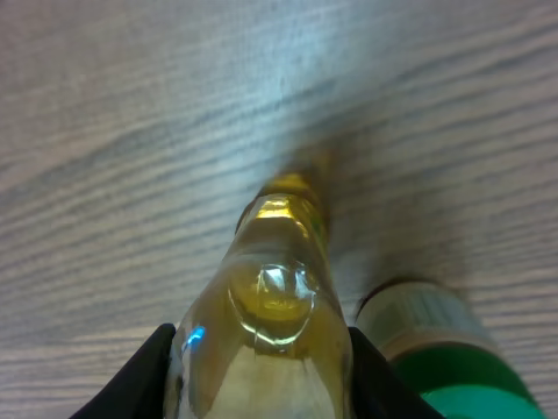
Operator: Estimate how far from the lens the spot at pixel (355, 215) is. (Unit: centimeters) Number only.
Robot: 20.6
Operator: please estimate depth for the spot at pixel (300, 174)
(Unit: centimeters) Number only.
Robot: 20.2
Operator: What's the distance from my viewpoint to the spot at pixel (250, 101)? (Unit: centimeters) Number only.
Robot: 19.4
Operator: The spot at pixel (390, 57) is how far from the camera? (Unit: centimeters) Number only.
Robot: 18.3
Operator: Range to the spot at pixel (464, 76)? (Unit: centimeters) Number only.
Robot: 18.2
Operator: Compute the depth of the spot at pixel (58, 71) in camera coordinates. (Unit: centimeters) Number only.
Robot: 20.0
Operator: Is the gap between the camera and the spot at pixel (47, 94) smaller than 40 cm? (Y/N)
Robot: Y
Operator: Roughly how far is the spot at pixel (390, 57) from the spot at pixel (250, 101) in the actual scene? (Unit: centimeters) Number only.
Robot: 7.2
